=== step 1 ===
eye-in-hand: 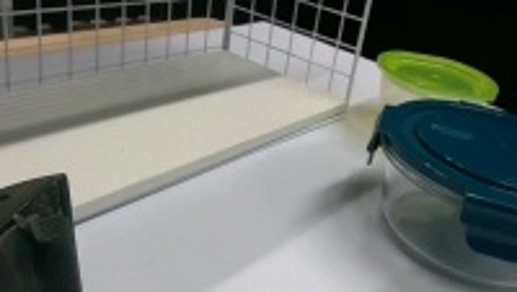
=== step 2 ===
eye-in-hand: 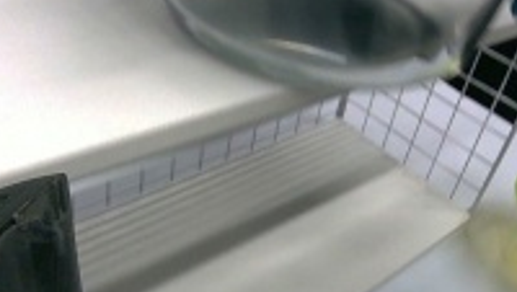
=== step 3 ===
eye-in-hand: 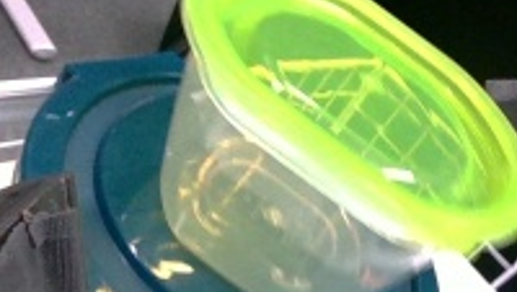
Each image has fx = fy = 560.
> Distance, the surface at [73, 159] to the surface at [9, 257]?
The direct distance between the surface at [73, 159] and the surface at [9, 257] works out to 97 millimeters.
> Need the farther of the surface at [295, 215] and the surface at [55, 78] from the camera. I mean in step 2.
Between the surface at [55, 78] and the surface at [295, 215], the one that lies farther from the camera is the surface at [295, 215].
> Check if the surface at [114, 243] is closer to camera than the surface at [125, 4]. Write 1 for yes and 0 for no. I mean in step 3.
1
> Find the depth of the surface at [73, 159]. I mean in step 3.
The surface at [73, 159] sits 168 millimeters from the camera.
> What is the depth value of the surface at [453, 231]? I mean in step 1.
The surface at [453, 231] is at a depth of 324 millimeters.
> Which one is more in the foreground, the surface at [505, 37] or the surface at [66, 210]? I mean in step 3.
The surface at [505, 37] and the surface at [66, 210] differ in depth, and the closer of them is the surface at [66, 210].
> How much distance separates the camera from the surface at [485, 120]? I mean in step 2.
The surface at [485, 120] has a depth from the camera of 575 millimeters.
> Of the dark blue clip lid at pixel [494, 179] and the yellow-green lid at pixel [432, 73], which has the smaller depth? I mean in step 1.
Looking at the dark blue clip lid at pixel [494, 179] and the yellow-green lid at pixel [432, 73], the camera sits closer to the dark blue clip lid.
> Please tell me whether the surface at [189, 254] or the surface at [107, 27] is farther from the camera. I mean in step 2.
Seen from the camera, of the surface at [189, 254] and the surface at [107, 27] the further one is the surface at [189, 254].
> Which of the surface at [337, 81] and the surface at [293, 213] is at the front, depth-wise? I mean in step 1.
Comparing the surface at [337, 81] and the surface at [293, 213], the smaller distance from the camera belongs to the surface at [293, 213].
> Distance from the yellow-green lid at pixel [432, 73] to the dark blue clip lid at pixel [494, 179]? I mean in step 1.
distance from the dark blue clip lid at pixel [494, 179] to the yellow-green lid at pixel [432, 73] is roughly 217 millimeters
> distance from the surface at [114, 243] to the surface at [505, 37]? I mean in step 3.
The direct distance between the surface at [114, 243] and the surface at [505, 37] works out to 1123 millimeters.
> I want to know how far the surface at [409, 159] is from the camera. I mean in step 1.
The surface at [409, 159] has a depth from the camera of 315 millimeters.
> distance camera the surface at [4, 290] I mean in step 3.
In camera coordinates, the surface at [4, 290] has a depth of 72 millimeters.
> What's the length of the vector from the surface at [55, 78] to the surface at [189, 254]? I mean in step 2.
Between the surface at [55, 78] and the surface at [189, 254], the distance is 212 millimeters.
